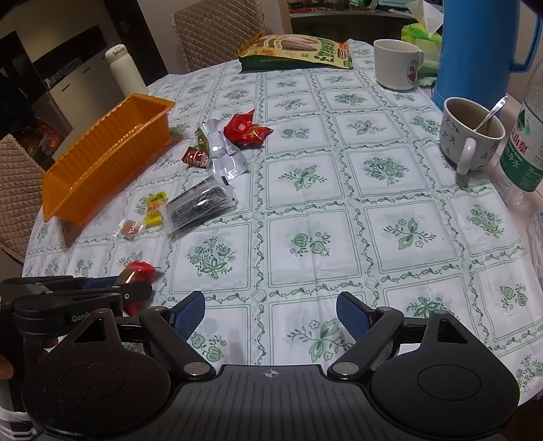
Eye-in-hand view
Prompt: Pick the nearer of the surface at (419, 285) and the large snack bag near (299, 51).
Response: The surface at (419, 285)

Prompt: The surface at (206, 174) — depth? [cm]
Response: 32 cm

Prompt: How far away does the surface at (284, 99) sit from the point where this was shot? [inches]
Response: 15 in

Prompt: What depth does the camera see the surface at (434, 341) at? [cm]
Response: 6 cm

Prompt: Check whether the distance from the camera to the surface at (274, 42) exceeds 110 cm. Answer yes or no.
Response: No

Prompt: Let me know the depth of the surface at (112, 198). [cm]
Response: 34 cm

